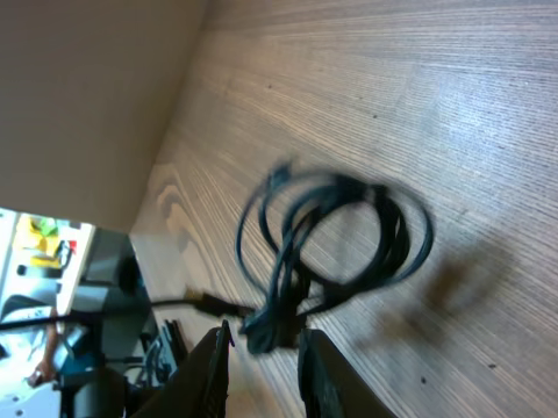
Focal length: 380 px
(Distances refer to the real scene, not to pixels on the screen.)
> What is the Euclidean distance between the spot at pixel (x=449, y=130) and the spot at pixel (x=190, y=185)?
47.8 centimetres
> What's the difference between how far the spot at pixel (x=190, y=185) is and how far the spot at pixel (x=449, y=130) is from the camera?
38.4 centimetres
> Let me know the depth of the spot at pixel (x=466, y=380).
23.8 centimetres
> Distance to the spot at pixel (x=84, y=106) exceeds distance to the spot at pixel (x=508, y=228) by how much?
52.6 centimetres
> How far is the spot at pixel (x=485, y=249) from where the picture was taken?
24.6 centimetres
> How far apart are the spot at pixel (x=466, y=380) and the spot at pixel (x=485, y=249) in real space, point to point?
8.4 centimetres
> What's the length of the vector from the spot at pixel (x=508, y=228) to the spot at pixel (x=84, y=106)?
79.1 centimetres
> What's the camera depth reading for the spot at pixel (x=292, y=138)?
44.4 centimetres
